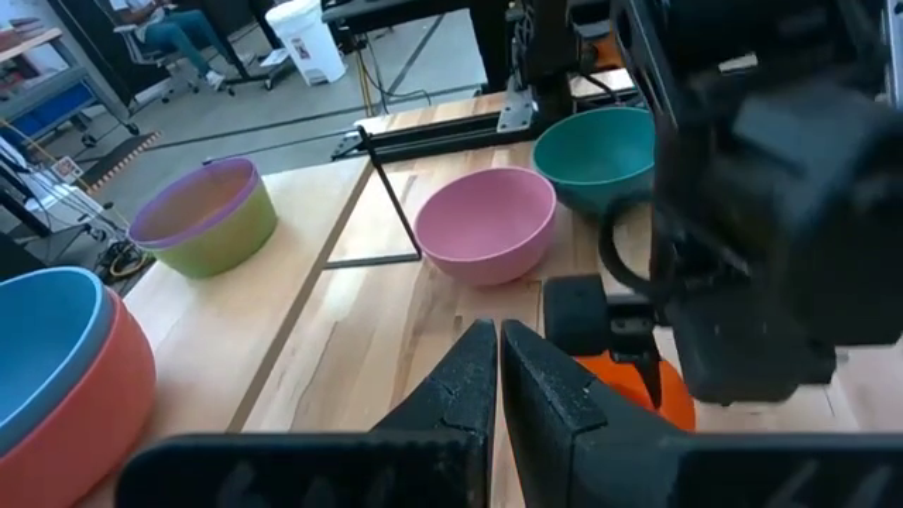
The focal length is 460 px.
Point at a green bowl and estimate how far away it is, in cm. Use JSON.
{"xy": [205, 225], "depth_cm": 35.7}
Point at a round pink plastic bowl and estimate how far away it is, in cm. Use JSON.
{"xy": [484, 223], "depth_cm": 53.0}
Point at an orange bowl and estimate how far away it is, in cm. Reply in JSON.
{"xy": [79, 443], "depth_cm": 22.1}
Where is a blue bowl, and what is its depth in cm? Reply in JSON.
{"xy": [58, 308], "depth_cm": 29.4}
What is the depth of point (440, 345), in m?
0.456
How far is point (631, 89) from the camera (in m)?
0.677
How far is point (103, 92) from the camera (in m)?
3.897
